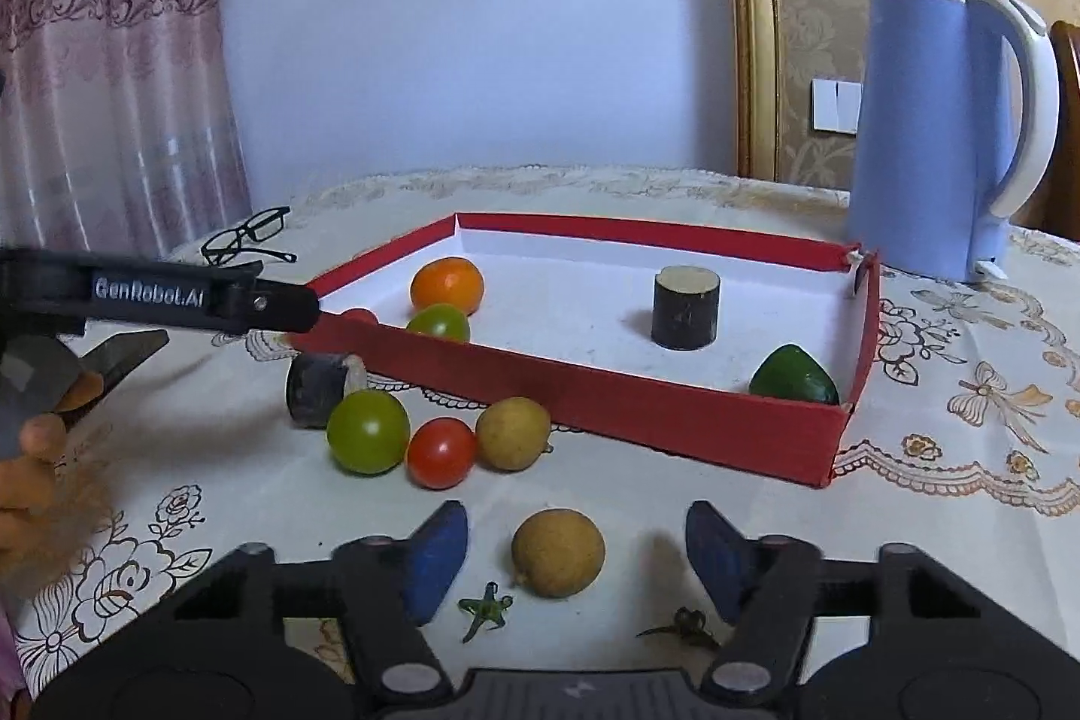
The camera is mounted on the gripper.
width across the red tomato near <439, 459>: 2.5 centimeters.
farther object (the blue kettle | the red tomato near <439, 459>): The blue kettle.
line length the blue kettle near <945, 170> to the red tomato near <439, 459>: 39.3 centimeters.
